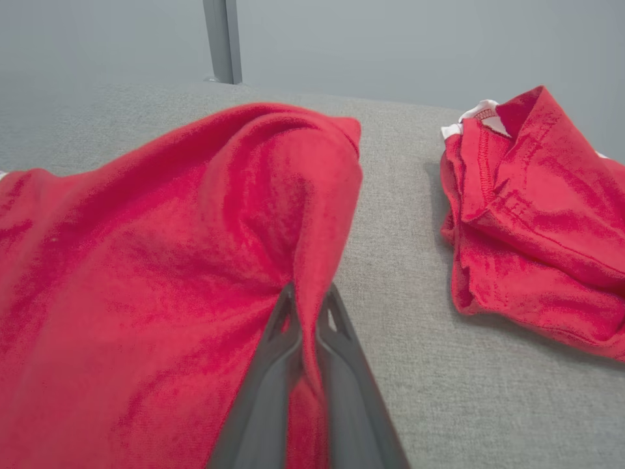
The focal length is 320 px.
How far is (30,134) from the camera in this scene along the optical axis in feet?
0.798

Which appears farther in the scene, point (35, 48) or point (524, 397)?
point (35, 48)

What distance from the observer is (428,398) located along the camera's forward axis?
0.467 ft

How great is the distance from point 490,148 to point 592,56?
0.510m

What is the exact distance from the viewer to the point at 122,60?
2.110ft

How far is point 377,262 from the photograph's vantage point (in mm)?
190

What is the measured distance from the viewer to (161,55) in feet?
2.069

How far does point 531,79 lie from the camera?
570 millimetres

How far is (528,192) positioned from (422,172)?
0.272 feet

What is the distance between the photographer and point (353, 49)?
0.576m

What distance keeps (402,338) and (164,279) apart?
0.116 meters

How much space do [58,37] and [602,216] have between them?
2.879 feet

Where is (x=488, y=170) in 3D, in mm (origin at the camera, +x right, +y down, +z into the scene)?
(107, -39, 204)

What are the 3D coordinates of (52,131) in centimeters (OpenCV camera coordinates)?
(-20.5, -8.1, 24.7)

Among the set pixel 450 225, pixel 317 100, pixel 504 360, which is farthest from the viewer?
pixel 317 100

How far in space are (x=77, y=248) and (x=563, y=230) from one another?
246mm

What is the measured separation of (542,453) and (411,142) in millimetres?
234

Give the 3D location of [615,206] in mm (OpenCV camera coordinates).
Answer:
(192, -18, 208)

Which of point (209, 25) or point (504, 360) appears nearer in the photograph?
point (504, 360)

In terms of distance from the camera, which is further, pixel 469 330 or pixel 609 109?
pixel 609 109

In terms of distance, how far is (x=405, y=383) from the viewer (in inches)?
5.73

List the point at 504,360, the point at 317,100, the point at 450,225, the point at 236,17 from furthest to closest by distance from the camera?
1. the point at 236,17
2. the point at 317,100
3. the point at 450,225
4. the point at 504,360

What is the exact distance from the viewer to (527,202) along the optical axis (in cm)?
17.4
